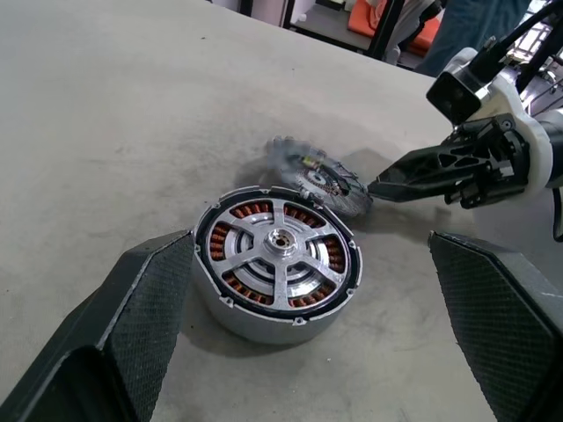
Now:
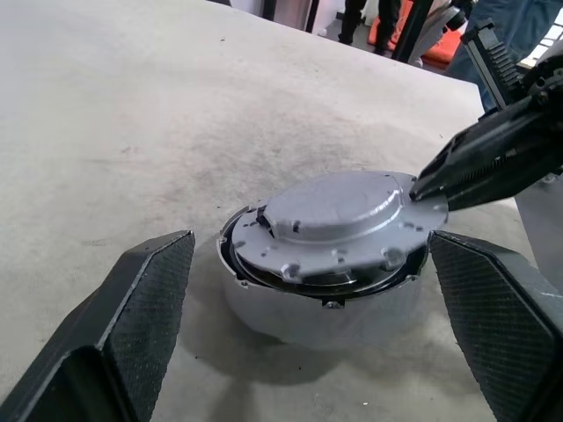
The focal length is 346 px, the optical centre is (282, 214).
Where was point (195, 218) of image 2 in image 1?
[185, 212]
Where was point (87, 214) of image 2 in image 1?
[90, 209]
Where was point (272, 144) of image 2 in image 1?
[252, 142]
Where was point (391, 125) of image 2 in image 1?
[361, 122]
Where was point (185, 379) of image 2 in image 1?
[183, 343]
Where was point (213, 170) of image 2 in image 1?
[199, 167]
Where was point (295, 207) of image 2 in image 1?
moved
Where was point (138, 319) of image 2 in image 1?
on the gripper
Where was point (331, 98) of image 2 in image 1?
[306, 96]
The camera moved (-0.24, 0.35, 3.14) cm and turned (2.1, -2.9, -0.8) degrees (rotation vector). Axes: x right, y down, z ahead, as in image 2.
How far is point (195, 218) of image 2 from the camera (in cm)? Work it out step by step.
Same point in image 1: (185, 212)
Lens distortion: small
With the camera's turn undone = (185, 212) rotated by (-2.1, 2.9, 0.8) degrees = (204, 223)
Shift in x = 204 - 195 = 9 px, too small to triangulate
Estimated depth: about 19.5 cm
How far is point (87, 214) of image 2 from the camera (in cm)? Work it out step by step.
Same point in image 1: (90, 209)
Lens distortion: small
With the camera's turn undone = (90, 209) rotated by (-2.1, 2.9, 0.8) degrees = (112, 219)
Shift in x = 112 - 87 = 25 px
Pixels from centre = 112 - 282 = -170 px
Depth = (focal length * move right - pixels from centre * move ahead) / shift = (346 * (-0.24) - (-170) * 3.14) / 25 = (-83.04 - (-533.8)) / 25 = 450.76 / 25 = 18.0 cm
